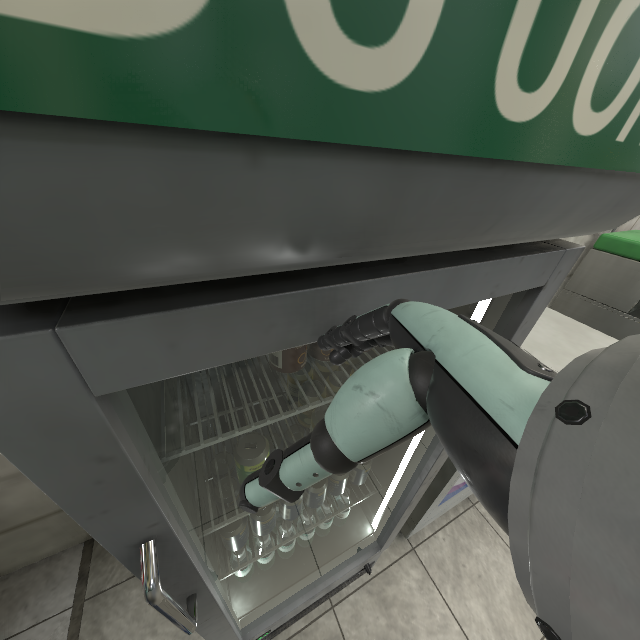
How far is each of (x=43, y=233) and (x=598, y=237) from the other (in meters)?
2.678

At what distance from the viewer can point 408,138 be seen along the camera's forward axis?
0.107m

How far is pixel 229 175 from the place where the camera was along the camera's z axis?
0.093 m

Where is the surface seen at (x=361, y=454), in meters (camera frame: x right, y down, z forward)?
(0.013, 0.041, 0.080)

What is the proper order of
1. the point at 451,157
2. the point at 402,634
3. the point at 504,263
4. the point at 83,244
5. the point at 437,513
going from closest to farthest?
the point at 83,244 → the point at 451,157 → the point at 504,263 → the point at 402,634 → the point at 437,513

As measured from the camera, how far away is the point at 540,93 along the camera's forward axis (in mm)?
124

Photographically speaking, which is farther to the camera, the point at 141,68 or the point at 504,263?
the point at 504,263

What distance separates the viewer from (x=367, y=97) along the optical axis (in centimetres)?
9.2

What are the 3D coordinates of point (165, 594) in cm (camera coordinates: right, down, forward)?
(-14.8, 26.3, 25.2)

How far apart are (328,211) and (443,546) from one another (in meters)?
1.646

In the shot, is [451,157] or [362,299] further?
[362,299]

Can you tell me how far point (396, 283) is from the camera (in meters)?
0.216

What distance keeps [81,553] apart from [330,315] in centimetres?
165.8

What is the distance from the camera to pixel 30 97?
0.198 ft

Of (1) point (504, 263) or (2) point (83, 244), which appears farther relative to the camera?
(1) point (504, 263)

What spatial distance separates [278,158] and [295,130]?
12 millimetres

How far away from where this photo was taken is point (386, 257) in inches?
7.60

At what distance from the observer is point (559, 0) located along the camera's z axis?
0.341ft

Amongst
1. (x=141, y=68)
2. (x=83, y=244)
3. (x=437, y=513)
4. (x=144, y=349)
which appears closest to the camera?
(x=141, y=68)

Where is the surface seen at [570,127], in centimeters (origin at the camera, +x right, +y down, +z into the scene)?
(13.8, -10.6, 14.5)

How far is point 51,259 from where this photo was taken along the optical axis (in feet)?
0.303

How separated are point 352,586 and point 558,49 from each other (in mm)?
1548

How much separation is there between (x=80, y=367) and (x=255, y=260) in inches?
4.34
